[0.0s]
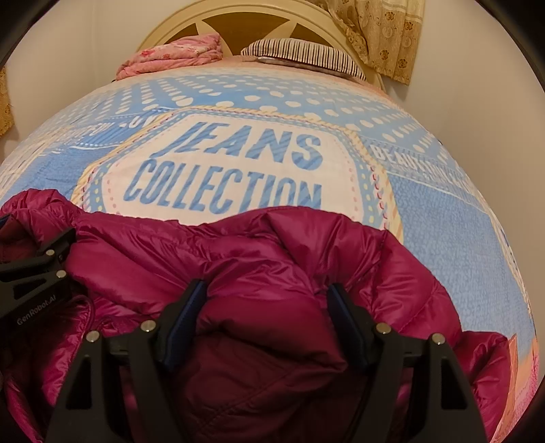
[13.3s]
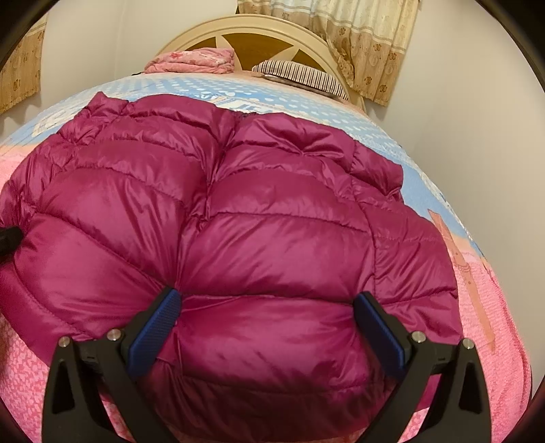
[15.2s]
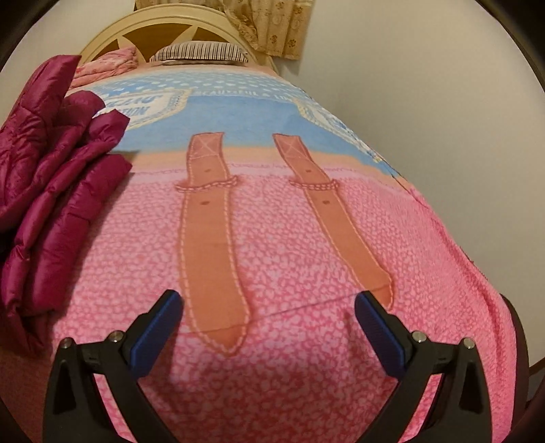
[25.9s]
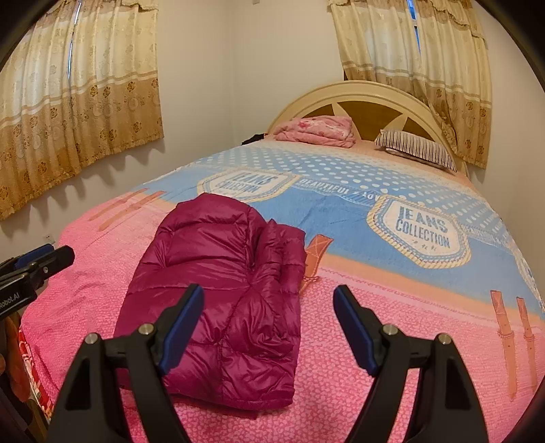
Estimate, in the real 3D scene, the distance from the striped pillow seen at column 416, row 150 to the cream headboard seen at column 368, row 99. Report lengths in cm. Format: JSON {"estimate_cm": 59.7}
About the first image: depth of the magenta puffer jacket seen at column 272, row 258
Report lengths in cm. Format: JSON {"estimate_cm": 10.1}
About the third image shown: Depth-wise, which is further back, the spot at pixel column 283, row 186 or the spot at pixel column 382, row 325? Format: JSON {"estimate": "spot at pixel column 283, row 186"}
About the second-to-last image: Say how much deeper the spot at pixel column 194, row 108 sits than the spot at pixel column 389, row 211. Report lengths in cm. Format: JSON {"estimate_cm": 10.7}
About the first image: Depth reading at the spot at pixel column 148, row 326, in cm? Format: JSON {"estimate_cm": 6.6}
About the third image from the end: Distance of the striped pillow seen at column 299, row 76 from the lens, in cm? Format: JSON {"estimate_cm": 102.2}
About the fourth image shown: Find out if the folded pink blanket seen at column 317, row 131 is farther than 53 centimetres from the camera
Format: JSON {"estimate": true}
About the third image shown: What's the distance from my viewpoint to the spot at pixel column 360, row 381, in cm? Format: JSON {"estimate_cm": 9.3}
